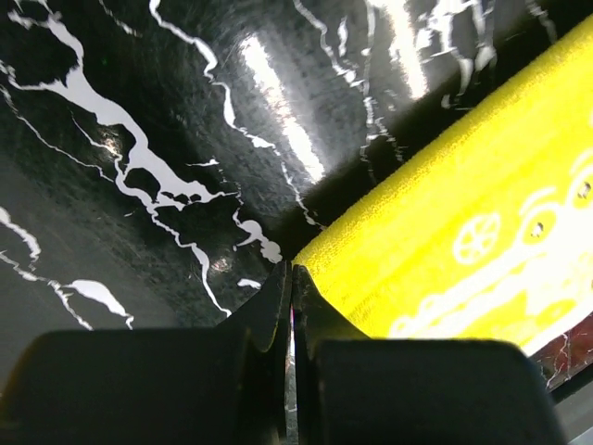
In this image, the depth of the yellow towel seen at (463, 233) is roughly 18.3 cm.
The distance from the camera to the spot at (470, 311) is 21.4 cm.
The spot at (125, 162) appears at a camera distance of 12.9 cm.
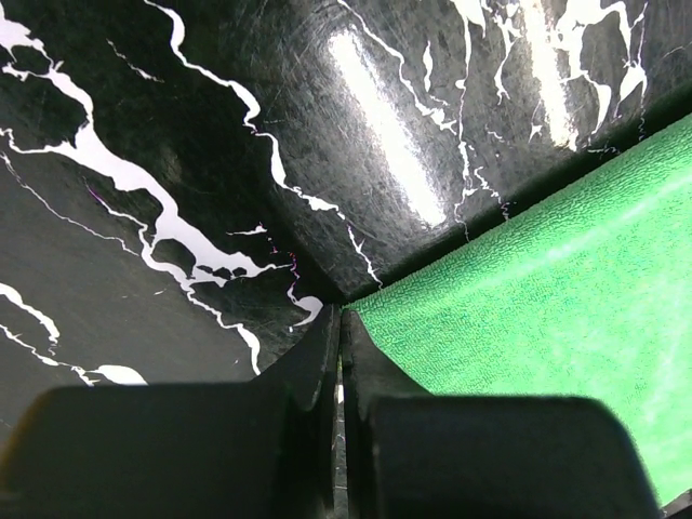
In this image, the depth of the green towel seen at (541, 292) is roughly 15.8 cm.
The distance from the camera to the spot at (546, 114) is 13.1 cm.
The spot at (93, 224) appears at a camera distance of 11.8 cm.
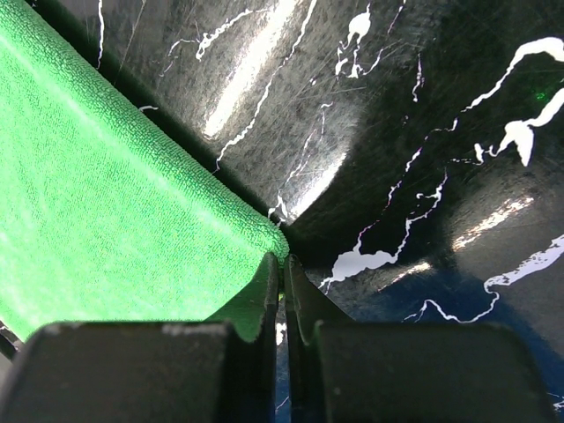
In this image, the depth of the spot at (234, 292) is roughly 16.6 cm.
The distance from the camera to the nubbly green towel seen at (106, 229) is 18.5 cm.
The spot at (542, 359) appears at a camera distance of 12.5 cm.
